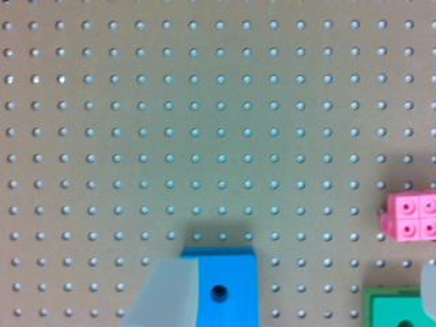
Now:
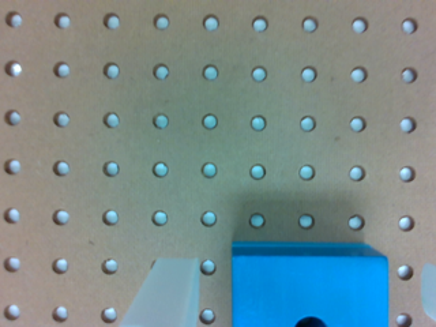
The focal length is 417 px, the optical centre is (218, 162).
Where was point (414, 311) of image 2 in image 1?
[281, 282]
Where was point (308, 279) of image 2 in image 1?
[217, 266]
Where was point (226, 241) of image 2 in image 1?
[180, 248]
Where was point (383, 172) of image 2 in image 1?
[262, 209]
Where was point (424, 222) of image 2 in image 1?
[284, 236]
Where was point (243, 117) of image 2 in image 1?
[187, 182]
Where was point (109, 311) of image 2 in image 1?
[119, 285]
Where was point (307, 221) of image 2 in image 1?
[223, 236]
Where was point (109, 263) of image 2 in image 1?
[118, 260]
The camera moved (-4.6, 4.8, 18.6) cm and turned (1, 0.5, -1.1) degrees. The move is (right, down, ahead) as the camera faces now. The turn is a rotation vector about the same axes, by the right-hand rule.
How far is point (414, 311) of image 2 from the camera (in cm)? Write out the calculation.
Same point in image 1: (281, 282)
Lens distortion: small
With the camera's turn undone = (281, 282) rotated by (-1, -0.5, 1.1) degrees = (275, 291)
Disparity in x = 275 - 414 = -139 px
Pixels from centre = 275 - 218 = 57 px
Depth = (focal length * move right - pixels from centre * move ahead) / disparity = (417 * (-4.6) - 57 * 18.6) / (-139) = (-1918.2 - 1060.2) / (-139) = -2978.4 / (-139) = 21.4 cm
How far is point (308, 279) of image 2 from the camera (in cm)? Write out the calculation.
Same point in image 1: (217, 266)
Lens distortion: small
With the camera's turn undone = (217, 266) rotated by (-1, -0.5, 1.1) degrees = (211, 274)
Disparity in x = 211 - 308 = -97 px
Pixels from centre = 211 - 218 = -7 px
Depth = (focal length * move right - pixels from centre * move ahead) / disparity = (417 * (-4.6) - (-7) * 18.6) / (-97) = (-1918.2 - (-130.2)) / (-97) = -1788 / (-97) = 18.4 cm
